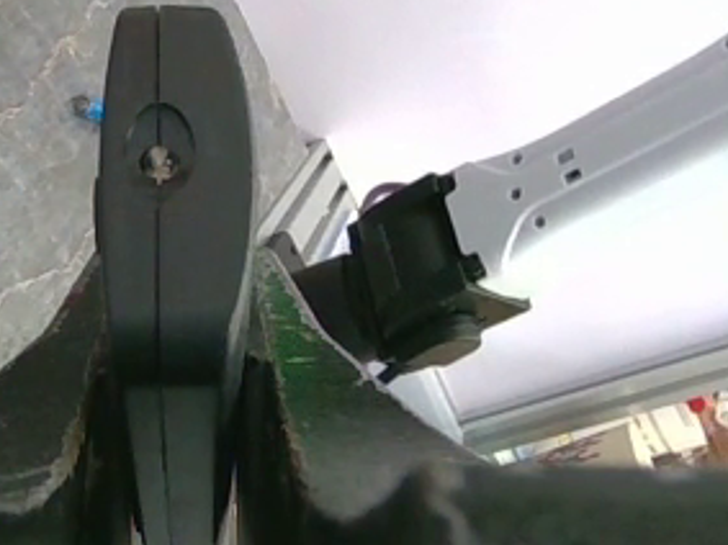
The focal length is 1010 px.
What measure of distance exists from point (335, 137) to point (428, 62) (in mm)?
103

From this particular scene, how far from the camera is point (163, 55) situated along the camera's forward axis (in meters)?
0.086

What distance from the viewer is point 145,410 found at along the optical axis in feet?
0.284

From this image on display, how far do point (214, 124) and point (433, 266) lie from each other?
1.457 ft

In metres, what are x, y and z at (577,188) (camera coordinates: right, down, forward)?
(0.097, -0.040, 0.487)

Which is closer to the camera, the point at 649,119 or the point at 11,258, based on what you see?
the point at 11,258

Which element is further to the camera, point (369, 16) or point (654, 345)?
point (654, 345)

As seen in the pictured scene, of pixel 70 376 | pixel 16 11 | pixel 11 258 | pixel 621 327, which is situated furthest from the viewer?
pixel 621 327

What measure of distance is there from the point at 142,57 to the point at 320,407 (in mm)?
34

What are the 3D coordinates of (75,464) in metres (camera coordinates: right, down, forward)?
(-0.021, 0.014, 0.075)

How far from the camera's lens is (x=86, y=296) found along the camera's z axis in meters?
0.117

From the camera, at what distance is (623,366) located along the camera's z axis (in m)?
0.917

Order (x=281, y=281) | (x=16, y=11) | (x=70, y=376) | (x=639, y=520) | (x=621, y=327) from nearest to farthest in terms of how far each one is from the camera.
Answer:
(x=639, y=520), (x=70, y=376), (x=281, y=281), (x=16, y=11), (x=621, y=327)

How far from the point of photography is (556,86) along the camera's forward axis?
2.753 ft

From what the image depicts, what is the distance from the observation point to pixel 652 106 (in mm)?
470

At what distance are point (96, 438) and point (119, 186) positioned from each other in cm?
2.2

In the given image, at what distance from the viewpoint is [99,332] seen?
106 millimetres

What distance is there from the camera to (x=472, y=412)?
95.5cm

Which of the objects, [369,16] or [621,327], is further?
[621,327]

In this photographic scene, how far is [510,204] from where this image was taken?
0.505m

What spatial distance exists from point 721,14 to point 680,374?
0.968ft

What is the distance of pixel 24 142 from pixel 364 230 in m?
0.200

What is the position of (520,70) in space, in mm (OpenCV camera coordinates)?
(126, -165, 835)
